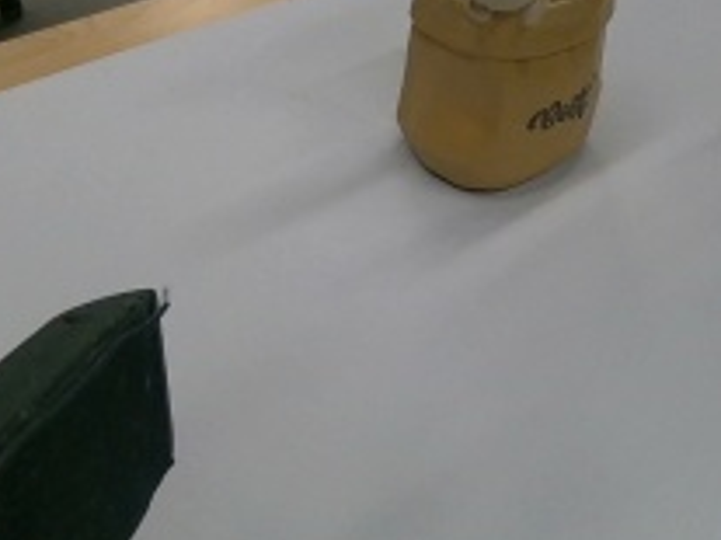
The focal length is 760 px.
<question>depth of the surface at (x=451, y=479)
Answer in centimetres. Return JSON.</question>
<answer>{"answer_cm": 21.7}</answer>
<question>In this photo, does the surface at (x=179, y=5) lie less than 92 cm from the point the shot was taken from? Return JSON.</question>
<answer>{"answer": true}</answer>
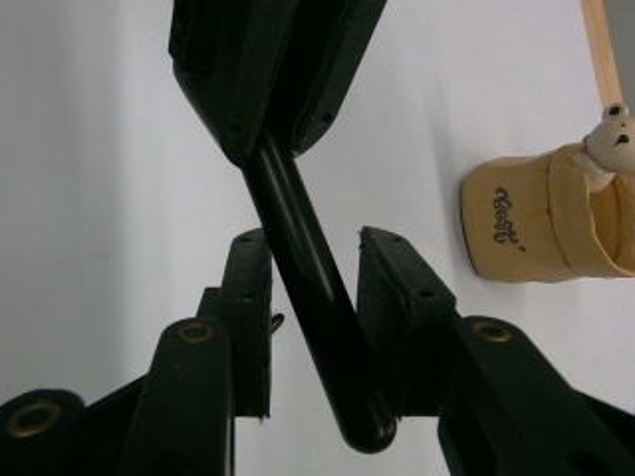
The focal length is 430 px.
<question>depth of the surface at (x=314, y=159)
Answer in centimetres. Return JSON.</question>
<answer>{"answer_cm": 23.7}</answer>
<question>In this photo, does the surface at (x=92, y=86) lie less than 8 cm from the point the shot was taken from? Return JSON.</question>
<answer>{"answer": false}</answer>
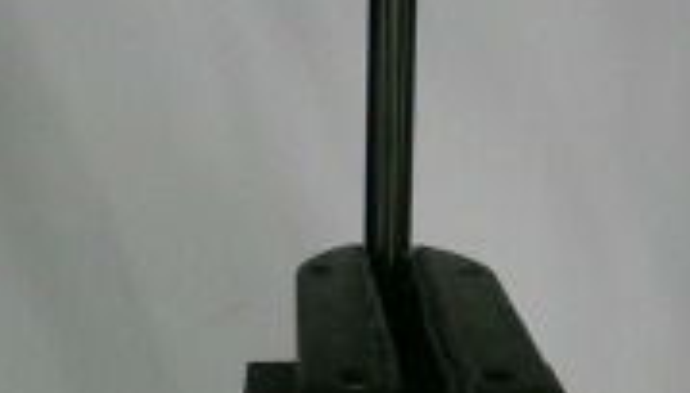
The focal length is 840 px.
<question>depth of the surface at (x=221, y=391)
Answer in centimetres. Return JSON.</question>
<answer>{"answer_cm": 19.5}</answer>
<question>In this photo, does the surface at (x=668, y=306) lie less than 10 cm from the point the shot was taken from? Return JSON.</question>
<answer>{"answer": false}</answer>
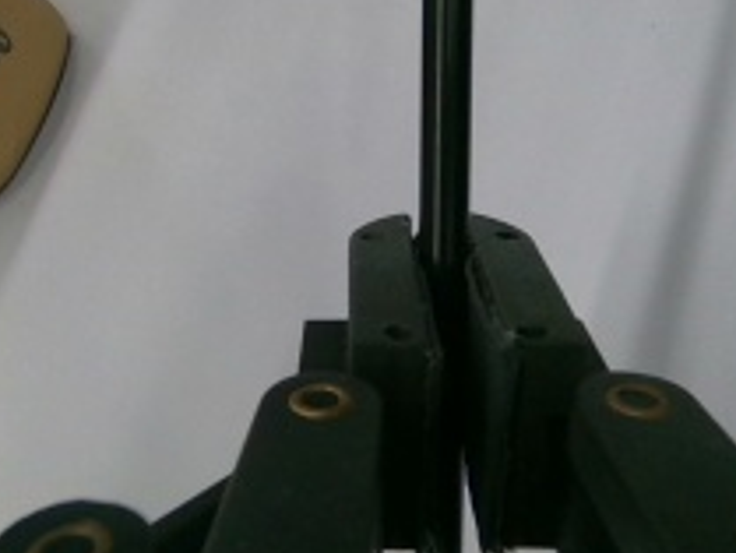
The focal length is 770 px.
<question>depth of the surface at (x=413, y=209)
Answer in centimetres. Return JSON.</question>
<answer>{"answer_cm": 18.2}</answer>
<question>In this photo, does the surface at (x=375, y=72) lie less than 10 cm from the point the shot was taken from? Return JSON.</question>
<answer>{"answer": false}</answer>
